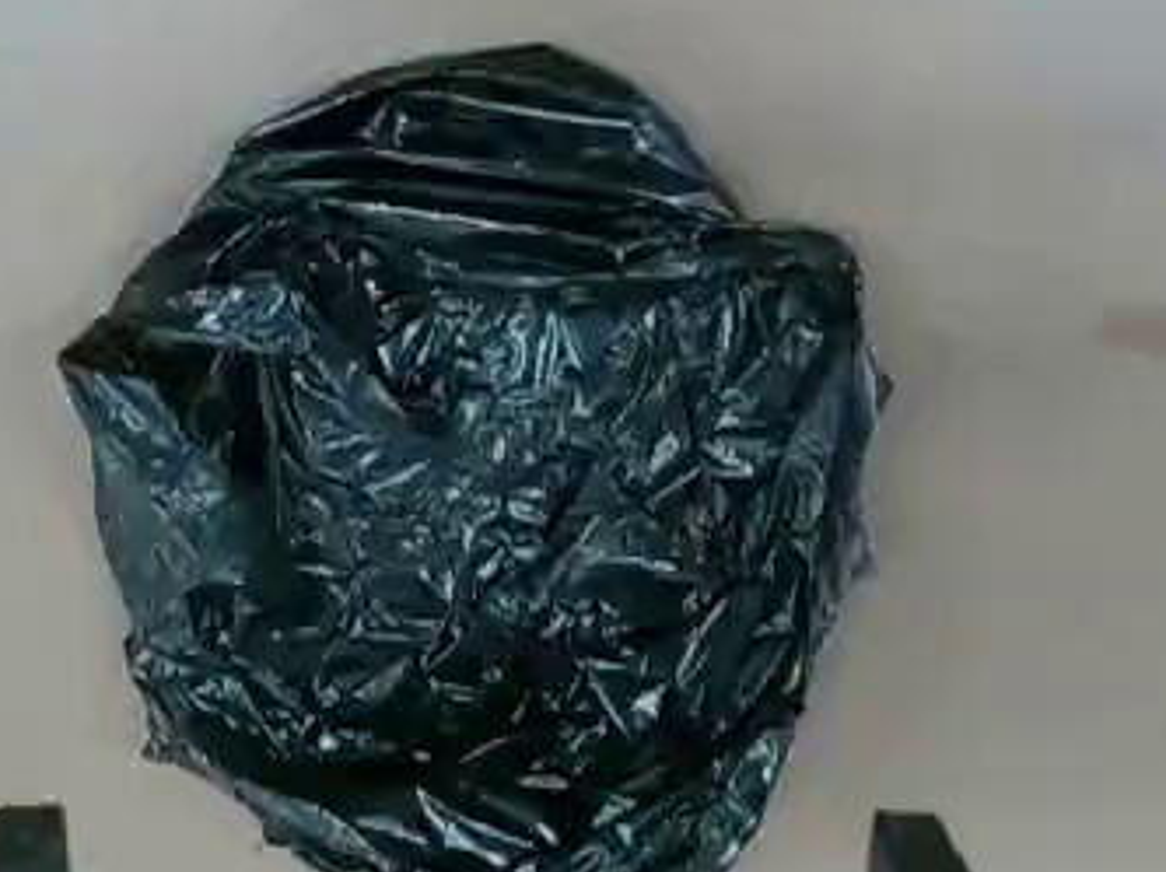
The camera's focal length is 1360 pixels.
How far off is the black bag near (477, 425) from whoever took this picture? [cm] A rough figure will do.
Somewhere near 59cm.
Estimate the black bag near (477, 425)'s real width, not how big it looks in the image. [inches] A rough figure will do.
roughly 13in
